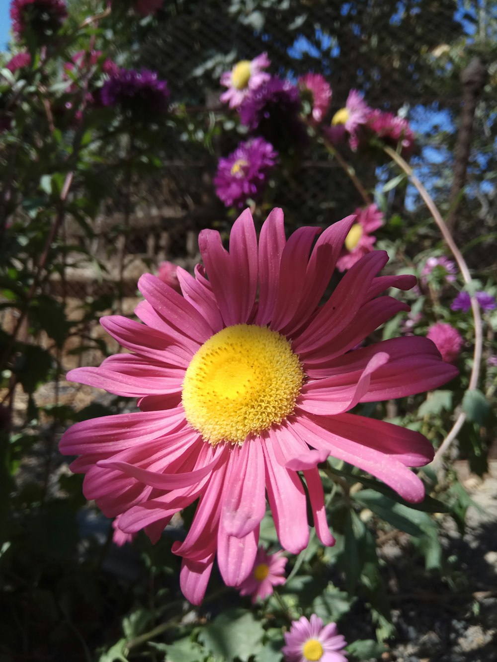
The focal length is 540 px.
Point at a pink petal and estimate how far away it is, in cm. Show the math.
Pixel: (362, 457)
Edge pixels: (299, 419), (424, 494)
Size in the image = sqrt((424 - 299)**2 + (494 - 419)**2) = 146 px
True size ~ 2.0 cm
Distance from the camera = focal length * true size / size in the image = 540 * 2.0 / 146 = 7.4 cm
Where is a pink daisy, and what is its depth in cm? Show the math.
Pixel: (251, 395)
Edge pixels: (121, 522), (386, 259)
Size in the image = sqrt((386 - 121)**2 + (522 - 259)**2) = 373 px
True size ~ 6.1 cm
Distance from the camera = focal length * true size / size in the image = 540 * 6.1 / 373 = 8.8 cm
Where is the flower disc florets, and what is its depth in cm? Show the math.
Pixel: (240, 384)
Edge pixels: (193, 426), (287, 341)
Size in the image = sqrt((287 - 193)**2 + (426 - 341)**2) = 127 px
True size ~ 2.2 cm
Distance from the camera = focal length * true size / size in the image = 540 * 2.2 / 127 = 9.4 cm
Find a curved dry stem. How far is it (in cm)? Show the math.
Pixel: (465, 278)
Edge pixels: (391, 148), (439, 463)
Size in the image = sqrt((439 - 391)**2 + (463 - 148)**2) = 319 px
True size ~ 9.3 cm
Distance from the camera = focal length * true size / size in the image = 540 * 9.3 / 319 = 15.7 cm
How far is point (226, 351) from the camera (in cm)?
9.5
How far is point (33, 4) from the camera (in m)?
0.207
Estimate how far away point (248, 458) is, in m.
0.088
